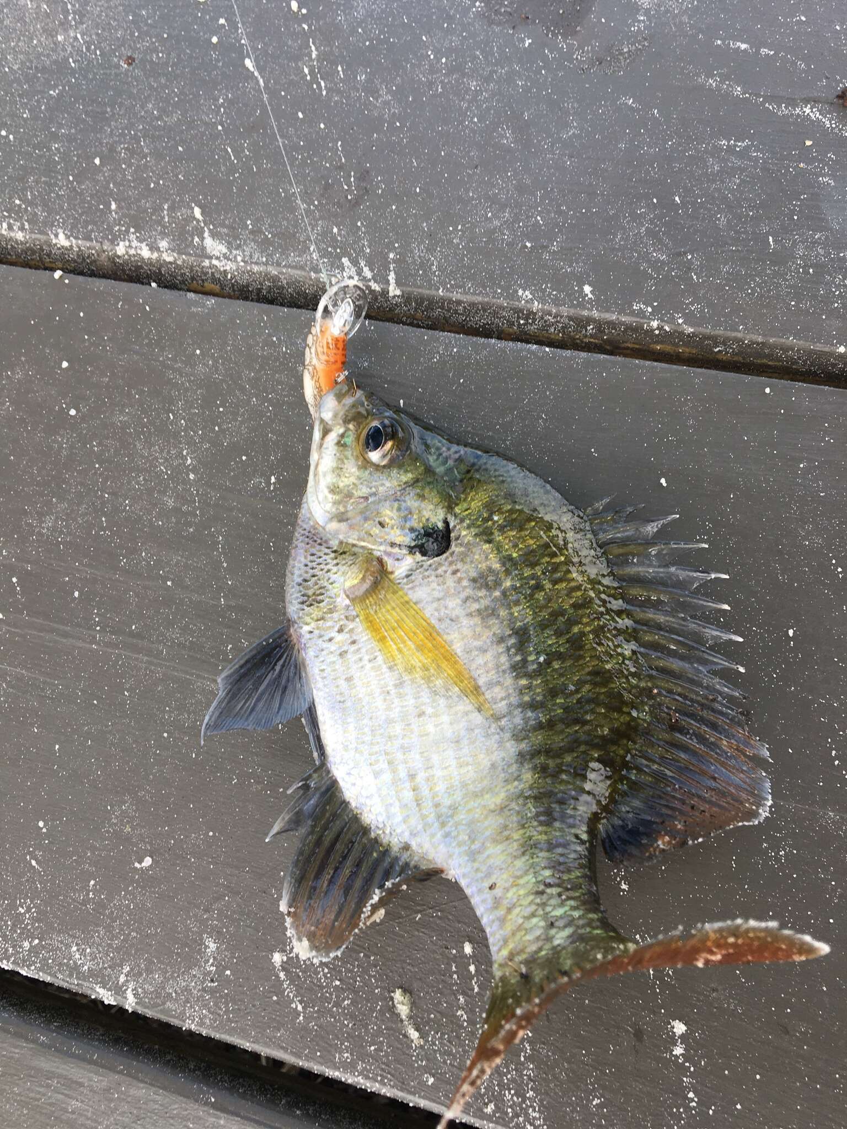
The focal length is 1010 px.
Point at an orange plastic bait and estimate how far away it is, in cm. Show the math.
Location: (331, 339)
Edges: (312, 418), (351, 281)
Size in pixels = sqrt((351 - 312)**2 + (418 - 281)**2) = 142 px
Actual size ~ 2.8 cm
Depth = focal length * actual size / size in pixels = 1010 * 2.8 / 142 = 19.9 cm
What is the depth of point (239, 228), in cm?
23.6
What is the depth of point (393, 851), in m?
0.194
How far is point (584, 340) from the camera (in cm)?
23.2
